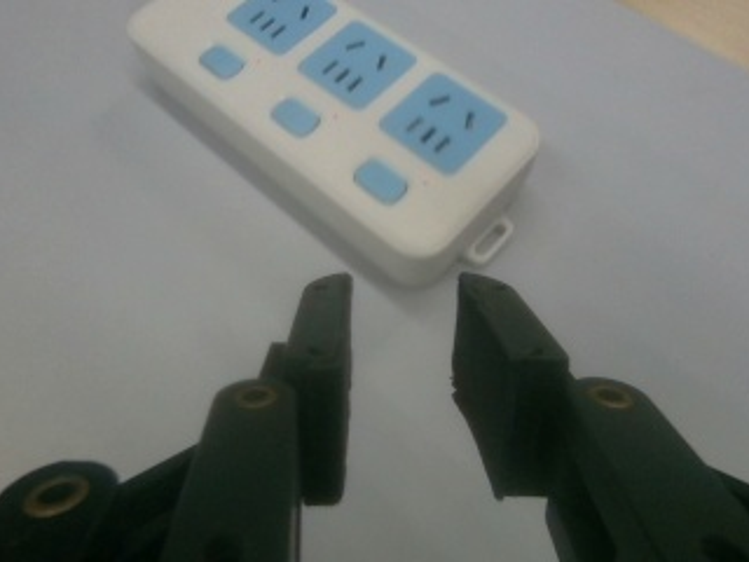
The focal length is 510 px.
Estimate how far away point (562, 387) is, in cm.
7.3
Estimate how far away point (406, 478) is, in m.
0.165
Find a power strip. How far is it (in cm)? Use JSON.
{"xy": [399, 153], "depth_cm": 17.7}
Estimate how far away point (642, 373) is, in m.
0.175
